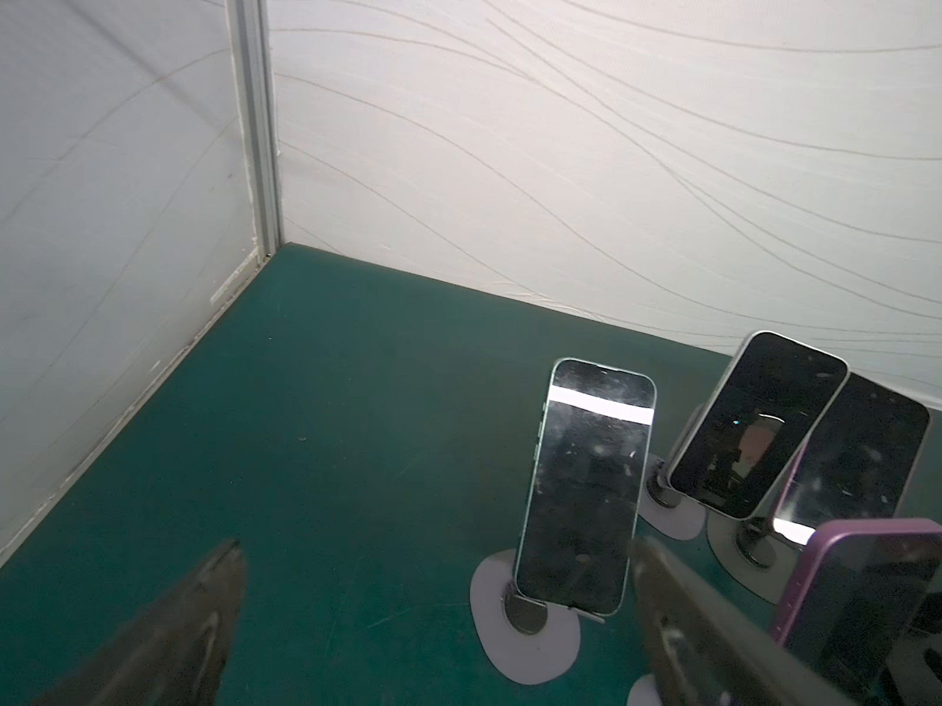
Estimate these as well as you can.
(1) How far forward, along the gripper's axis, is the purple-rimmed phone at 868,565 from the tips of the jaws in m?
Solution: Roughly 0.052 metres
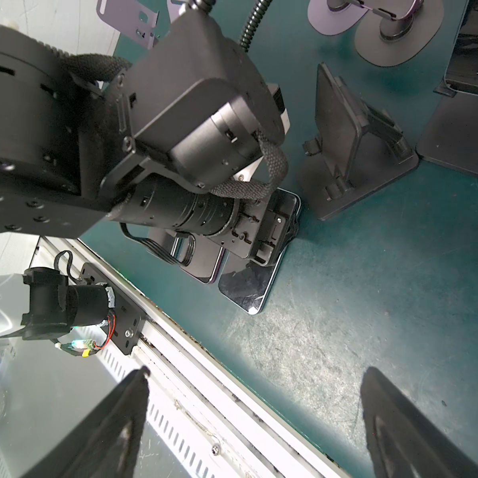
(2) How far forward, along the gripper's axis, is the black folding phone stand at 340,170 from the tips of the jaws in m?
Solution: Roughly 0.172 metres
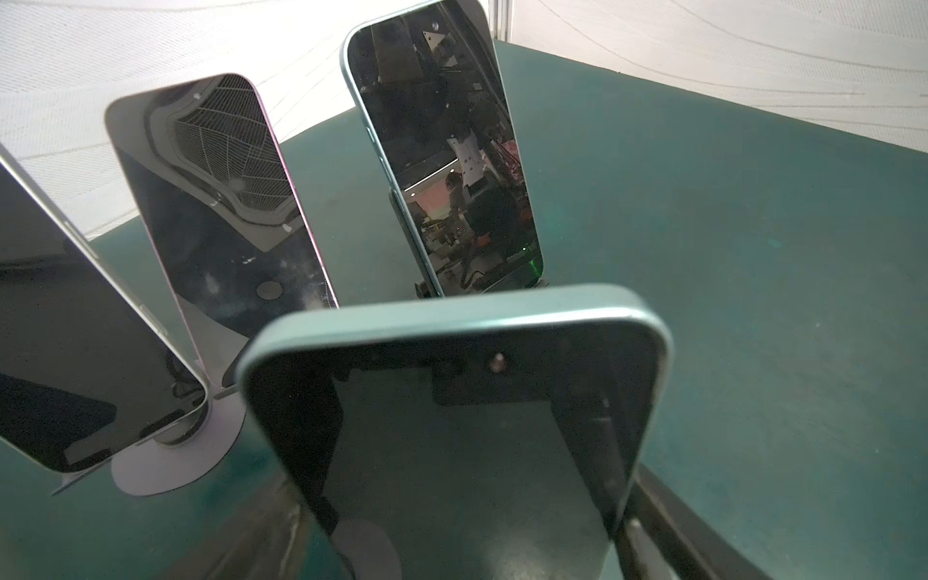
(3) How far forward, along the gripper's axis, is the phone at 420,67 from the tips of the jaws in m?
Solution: Roughly 0.097 metres
